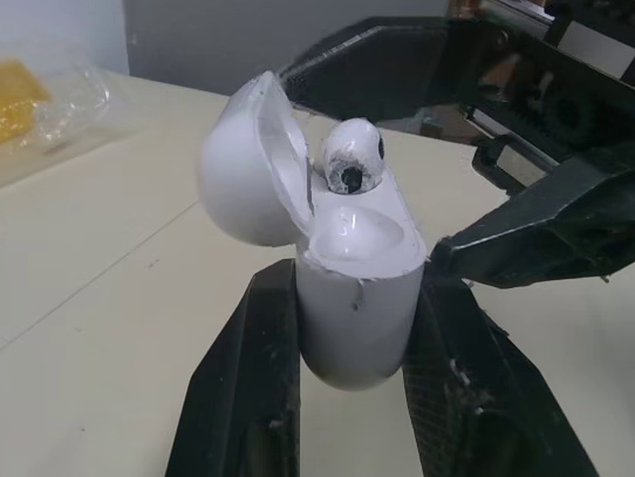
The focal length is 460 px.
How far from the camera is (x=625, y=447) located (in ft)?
0.756

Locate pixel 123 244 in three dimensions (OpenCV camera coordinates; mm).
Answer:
(-143, 4, 337)

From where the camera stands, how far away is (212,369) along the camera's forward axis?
0.064 m

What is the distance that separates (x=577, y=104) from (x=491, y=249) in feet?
0.179

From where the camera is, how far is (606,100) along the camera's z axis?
10.7 centimetres

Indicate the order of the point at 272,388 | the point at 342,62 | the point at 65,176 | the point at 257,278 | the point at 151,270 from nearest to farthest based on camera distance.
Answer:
the point at 272,388
the point at 257,278
the point at 342,62
the point at 151,270
the point at 65,176

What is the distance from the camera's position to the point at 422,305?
0.241 feet

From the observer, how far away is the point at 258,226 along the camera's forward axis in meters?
0.073

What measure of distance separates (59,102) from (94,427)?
14.37 inches

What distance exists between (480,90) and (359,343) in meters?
0.093

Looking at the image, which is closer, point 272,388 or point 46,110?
point 272,388

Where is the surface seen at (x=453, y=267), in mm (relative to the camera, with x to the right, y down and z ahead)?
(25, 5, 86)

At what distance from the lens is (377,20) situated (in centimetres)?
10.7

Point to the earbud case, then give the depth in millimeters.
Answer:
(356,302), 68 millimeters

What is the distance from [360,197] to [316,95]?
0.119 feet

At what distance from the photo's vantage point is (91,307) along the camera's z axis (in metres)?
0.279

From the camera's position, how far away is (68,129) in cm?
45.0

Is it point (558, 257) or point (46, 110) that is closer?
point (558, 257)
